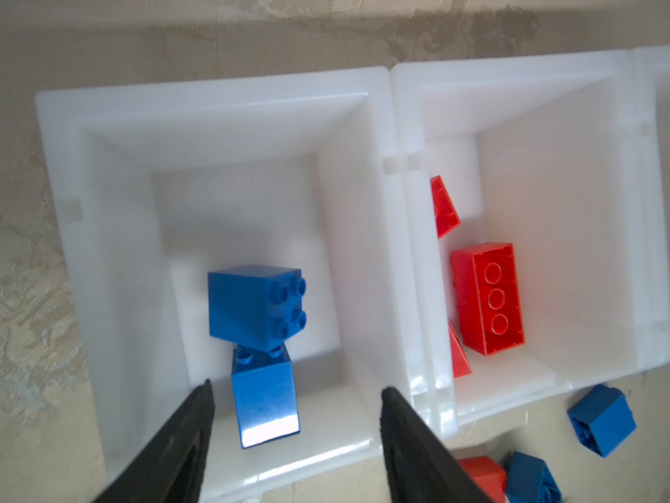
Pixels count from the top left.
If this photo were rotated 90 degrees clockwise, would the red lego seen at (483, 266) be below or above the blue lego seen at (601, 416)?
Above

Seen from behind a backlit sign showing this photo, does the red lego seen at (483, 266) appear to the right or left of the blue lego seen at (601, 416)?
Right

